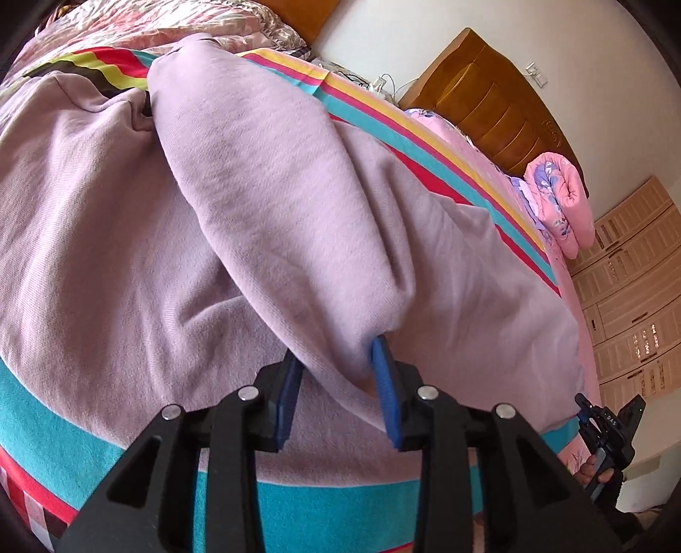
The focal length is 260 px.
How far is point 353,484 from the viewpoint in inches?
3.99

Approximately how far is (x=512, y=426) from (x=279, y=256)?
0.112m

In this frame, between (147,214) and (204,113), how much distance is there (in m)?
0.067

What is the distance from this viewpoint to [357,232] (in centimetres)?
12.7

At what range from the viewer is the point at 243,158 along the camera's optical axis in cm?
12.1

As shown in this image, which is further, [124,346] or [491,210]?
[491,210]

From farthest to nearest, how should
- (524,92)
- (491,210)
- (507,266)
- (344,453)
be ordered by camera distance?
1. (524,92)
2. (491,210)
3. (507,266)
4. (344,453)

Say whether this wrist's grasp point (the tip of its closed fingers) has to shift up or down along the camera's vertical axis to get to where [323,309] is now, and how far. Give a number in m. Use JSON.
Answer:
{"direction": "up", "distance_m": 0.021}

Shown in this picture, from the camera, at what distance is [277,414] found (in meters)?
0.068

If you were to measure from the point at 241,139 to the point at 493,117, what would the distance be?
1.627 meters

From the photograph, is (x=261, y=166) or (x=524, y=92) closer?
(x=261, y=166)

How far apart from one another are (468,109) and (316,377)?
159.0cm

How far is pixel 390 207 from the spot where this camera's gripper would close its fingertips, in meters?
0.085

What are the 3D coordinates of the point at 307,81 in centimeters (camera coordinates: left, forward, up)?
(4.4, 27.7, 26.6)

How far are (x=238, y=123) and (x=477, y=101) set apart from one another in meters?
1.539

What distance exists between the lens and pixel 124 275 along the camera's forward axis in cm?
9.2

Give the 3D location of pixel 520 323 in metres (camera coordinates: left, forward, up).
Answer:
(-0.205, 0.244, -0.049)

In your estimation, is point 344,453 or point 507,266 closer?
point 344,453

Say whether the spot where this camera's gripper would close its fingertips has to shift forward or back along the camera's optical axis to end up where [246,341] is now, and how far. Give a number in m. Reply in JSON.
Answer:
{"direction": "back", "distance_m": 0.021}

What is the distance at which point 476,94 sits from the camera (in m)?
1.027

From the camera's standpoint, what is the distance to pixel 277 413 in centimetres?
6.8

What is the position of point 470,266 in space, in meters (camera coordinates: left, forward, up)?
(-0.110, 0.202, 0.011)

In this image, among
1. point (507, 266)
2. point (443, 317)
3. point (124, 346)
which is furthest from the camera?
point (507, 266)

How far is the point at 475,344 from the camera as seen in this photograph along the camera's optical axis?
191 mm

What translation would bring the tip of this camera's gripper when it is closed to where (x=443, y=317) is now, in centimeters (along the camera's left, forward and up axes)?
(-7.5, 4.7, 0.8)

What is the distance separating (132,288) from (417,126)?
47.4cm

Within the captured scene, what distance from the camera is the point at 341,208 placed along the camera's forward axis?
129 mm
